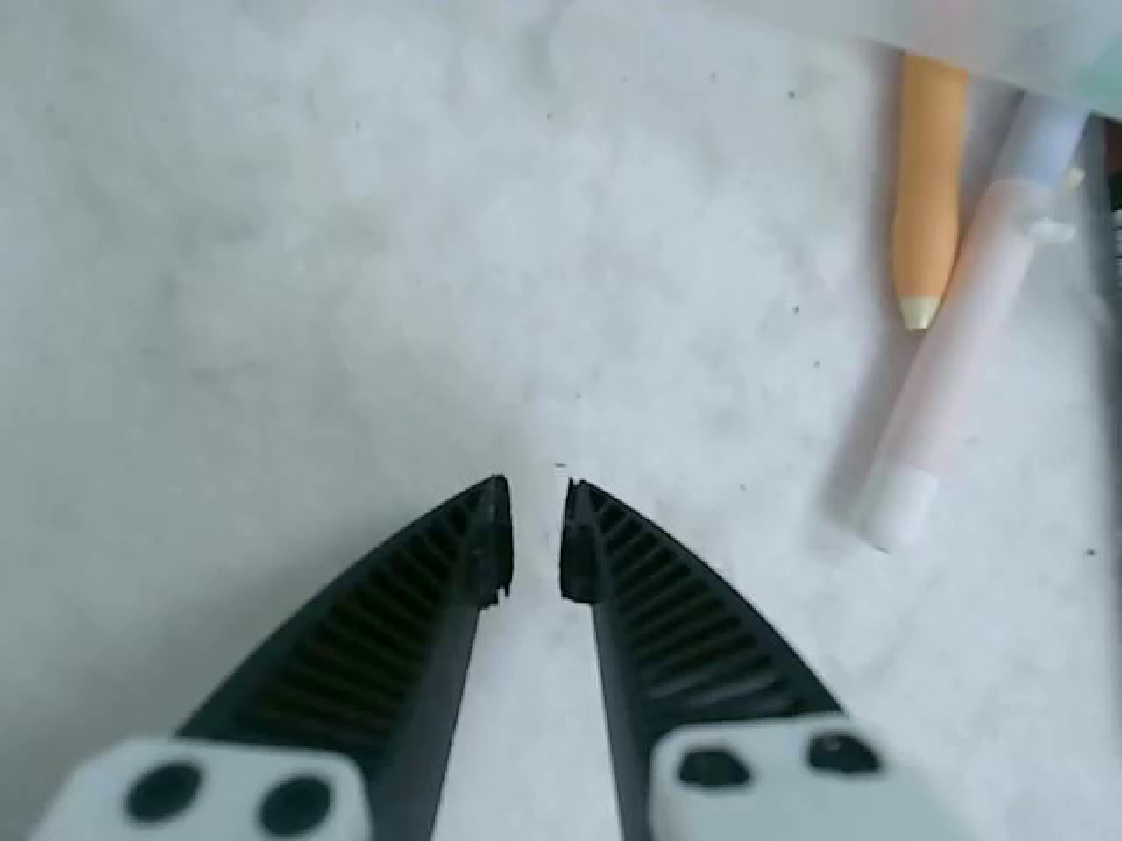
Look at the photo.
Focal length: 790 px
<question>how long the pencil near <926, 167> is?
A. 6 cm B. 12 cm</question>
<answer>A</answer>
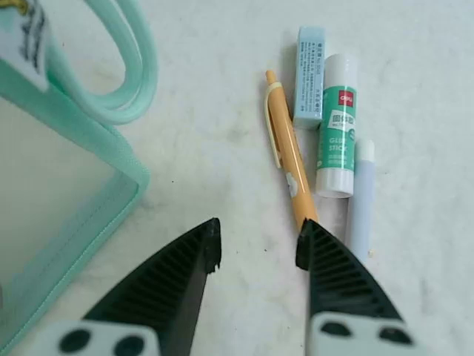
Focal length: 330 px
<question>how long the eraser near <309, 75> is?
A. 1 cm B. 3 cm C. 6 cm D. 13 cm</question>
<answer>C</answer>
